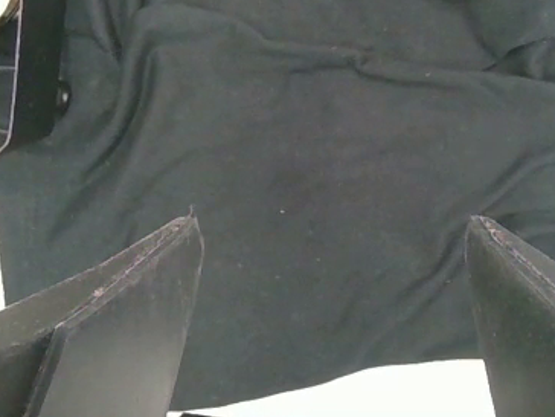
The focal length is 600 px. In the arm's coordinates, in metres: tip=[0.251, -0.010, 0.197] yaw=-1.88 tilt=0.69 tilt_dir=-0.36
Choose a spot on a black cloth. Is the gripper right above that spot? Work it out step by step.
Black cloth: at (352, 63)
Where the gripper would land: (323, 130)
Offset right in the picture ≈ 0.015 m
Offset up in the picture ≈ 0.034 m
Picture right, in the arm's axes = (cos(yaw), sin(yaw)) = (cos(-1.88), sin(-1.88)) = (-0.304, -0.953)
Picture up, in the arm's axes = (-sin(yaw), cos(yaw)) = (0.953, -0.304)
Move = offset right × picture right + offset up × picture up = 0.015 × (-0.304, -0.953) + 0.034 × (0.953, -0.304) = (0.028, -0.025) m
Goal = tip + move = (0.251, -0.010) + (0.028, -0.025) = (0.279, -0.035) m
Distance to move = √(0.028² + (-0.025)²) = 0.038 m
Lined up (within 0.02 m)? 0.038 ≥ 0.02, so no
